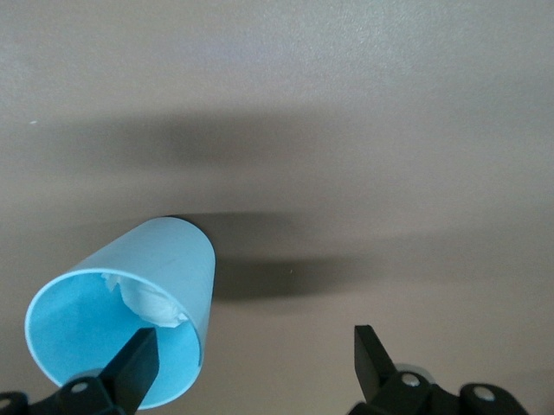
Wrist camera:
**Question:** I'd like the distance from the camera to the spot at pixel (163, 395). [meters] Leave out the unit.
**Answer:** 0.154

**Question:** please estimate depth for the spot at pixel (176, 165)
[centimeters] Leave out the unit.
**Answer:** 19.7

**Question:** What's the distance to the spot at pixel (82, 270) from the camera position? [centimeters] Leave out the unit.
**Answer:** 13.9

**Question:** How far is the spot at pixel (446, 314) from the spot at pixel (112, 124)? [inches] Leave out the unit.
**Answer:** 9.7

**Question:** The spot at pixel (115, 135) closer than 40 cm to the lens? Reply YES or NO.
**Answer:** YES

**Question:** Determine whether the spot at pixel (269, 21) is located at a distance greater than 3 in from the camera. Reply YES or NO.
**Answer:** YES

